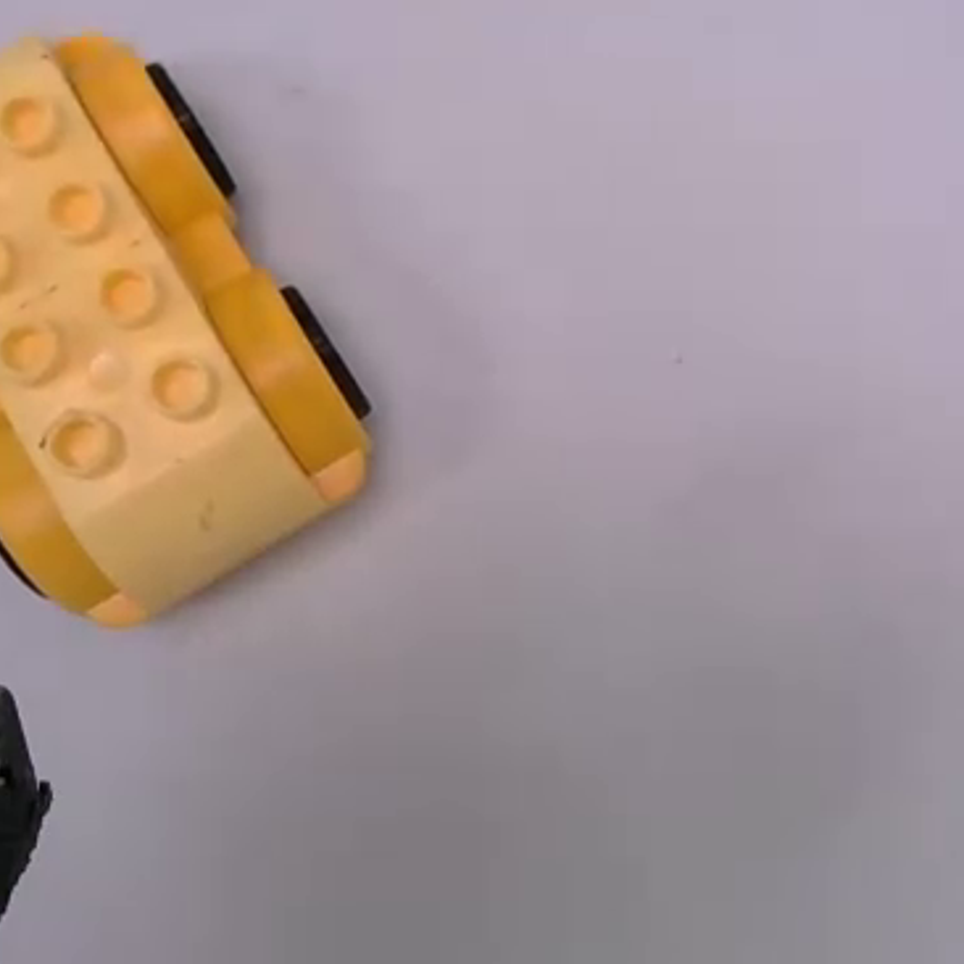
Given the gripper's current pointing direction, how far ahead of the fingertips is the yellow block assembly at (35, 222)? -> 7.6 cm.
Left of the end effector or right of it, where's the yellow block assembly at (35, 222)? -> Left.
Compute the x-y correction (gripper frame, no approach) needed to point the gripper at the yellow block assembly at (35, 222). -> Left 7.4 cm, up 2.5 cm.
